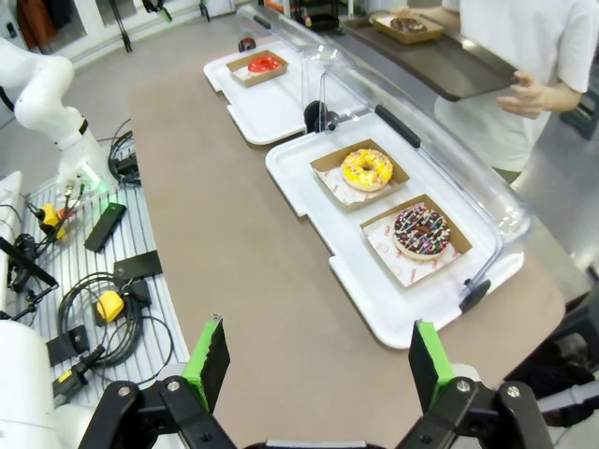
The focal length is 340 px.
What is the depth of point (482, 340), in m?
0.453
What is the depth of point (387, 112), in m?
0.441
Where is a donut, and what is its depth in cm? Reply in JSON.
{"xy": [367, 168], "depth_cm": 62.2}
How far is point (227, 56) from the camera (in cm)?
93.4
